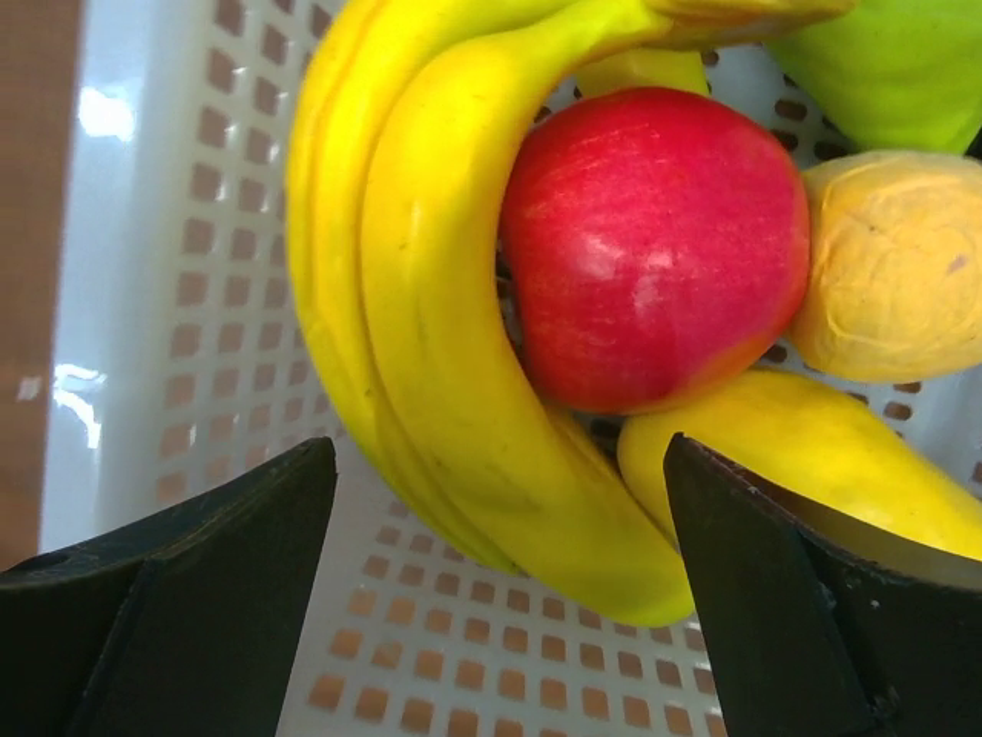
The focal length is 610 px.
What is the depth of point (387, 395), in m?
0.138
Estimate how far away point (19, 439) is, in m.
0.216
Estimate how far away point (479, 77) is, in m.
0.119
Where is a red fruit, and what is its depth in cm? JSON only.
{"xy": [655, 208], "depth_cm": 12.9}
